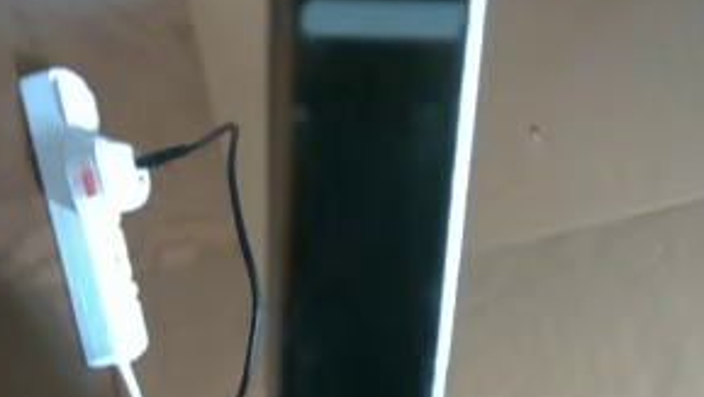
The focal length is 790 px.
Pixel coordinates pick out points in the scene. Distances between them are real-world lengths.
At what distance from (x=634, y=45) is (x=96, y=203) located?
0.642m

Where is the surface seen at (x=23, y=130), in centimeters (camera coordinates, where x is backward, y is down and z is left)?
(-52.5, -4.5, 21.9)

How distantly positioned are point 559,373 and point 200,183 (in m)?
0.465

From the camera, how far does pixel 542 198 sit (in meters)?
0.922

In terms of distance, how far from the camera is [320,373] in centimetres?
5.3

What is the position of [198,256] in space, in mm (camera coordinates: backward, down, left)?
(-805, 61, 158)

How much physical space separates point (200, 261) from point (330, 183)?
781 millimetres

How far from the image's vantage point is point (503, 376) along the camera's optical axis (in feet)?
3.034

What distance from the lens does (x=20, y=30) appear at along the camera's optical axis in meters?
0.557

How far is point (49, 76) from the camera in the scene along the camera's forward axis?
53.7 centimetres

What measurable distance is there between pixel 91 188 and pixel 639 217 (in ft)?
2.064

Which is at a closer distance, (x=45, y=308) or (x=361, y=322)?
(x=361, y=322)

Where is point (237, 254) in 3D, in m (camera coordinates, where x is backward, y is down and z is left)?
(-0.933, 0.068, 0.136)

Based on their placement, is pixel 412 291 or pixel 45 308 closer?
pixel 412 291

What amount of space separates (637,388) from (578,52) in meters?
0.388

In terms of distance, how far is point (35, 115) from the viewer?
53.3 cm

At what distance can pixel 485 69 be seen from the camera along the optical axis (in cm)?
93.4

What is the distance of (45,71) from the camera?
53.7 cm

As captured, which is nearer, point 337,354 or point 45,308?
point 337,354

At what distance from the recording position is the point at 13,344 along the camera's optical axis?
0.452 m

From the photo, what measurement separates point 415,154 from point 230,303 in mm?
840
